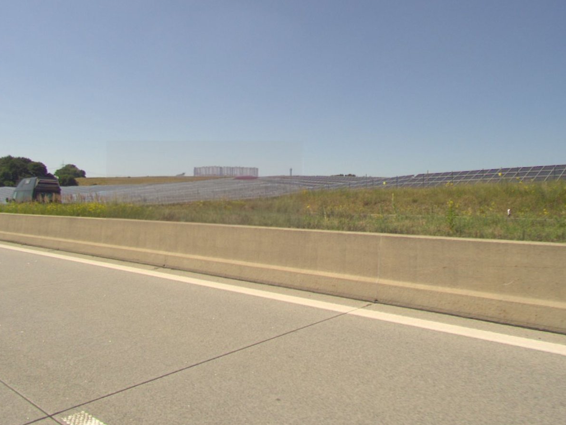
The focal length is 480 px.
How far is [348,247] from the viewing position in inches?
271

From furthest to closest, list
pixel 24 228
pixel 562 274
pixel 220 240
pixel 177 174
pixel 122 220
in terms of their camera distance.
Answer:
pixel 177 174, pixel 24 228, pixel 122 220, pixel 220 240, pixel 562 274

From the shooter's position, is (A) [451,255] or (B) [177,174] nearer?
(A) [451,255]

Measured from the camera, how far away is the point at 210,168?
29.7 m

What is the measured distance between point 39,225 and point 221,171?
15573 mm

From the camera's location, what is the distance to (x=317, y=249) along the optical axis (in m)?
7.19

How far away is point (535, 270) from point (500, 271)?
36cm

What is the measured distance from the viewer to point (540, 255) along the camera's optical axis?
5.23 metres

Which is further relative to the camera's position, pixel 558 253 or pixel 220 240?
pixel 220 240

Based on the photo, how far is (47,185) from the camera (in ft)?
94.6

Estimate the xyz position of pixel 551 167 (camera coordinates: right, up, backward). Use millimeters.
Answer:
(27127, 4497, -47792)

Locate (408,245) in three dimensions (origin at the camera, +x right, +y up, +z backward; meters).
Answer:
(1.65, -0.41, -6.28)

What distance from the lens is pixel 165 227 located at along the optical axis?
9.93m

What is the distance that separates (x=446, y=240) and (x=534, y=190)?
26.1m

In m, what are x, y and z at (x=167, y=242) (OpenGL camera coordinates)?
(-2.34, -0.58, -9.79)

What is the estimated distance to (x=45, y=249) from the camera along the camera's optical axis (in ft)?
44.7

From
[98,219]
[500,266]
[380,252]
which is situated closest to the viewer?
[500,266]

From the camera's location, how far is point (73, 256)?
12.1m

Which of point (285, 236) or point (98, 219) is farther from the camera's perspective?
point (98, 219)

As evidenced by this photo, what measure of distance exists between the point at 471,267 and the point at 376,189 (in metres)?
31.2

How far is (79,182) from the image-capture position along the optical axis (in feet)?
95.4

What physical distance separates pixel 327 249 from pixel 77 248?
7.86 metres

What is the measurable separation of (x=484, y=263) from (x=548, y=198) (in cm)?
2502
